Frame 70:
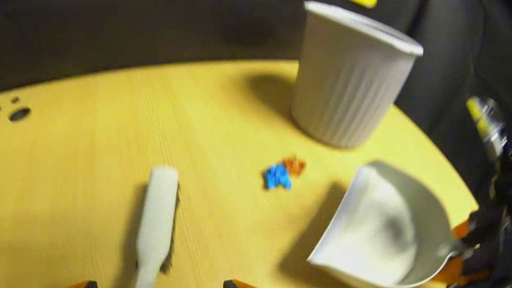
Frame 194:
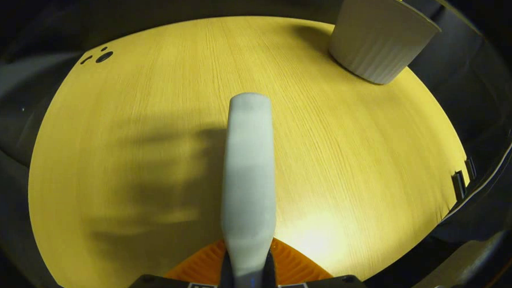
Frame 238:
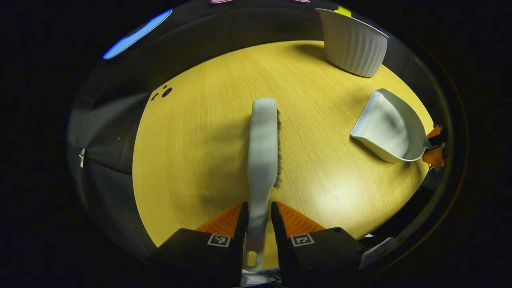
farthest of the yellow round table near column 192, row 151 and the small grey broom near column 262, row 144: The yellow round table
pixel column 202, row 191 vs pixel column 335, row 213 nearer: Pixel column 335, row 213
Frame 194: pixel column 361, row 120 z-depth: 0.271 meters
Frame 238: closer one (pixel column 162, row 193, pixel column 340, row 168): Pixel column 340, row 168
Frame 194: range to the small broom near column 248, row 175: 0.107 meters
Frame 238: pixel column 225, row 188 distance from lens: 0.193 meters
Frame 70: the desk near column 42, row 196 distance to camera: 0.270 meters
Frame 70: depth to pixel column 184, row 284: 0.243 meters
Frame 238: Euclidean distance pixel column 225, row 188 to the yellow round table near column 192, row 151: 0.108 meters
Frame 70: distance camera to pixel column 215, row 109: 0.513 meters
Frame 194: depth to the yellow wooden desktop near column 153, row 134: 0.219 meters
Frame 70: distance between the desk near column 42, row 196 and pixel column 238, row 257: 0.289 meters
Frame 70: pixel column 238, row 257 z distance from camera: 0.292 meters
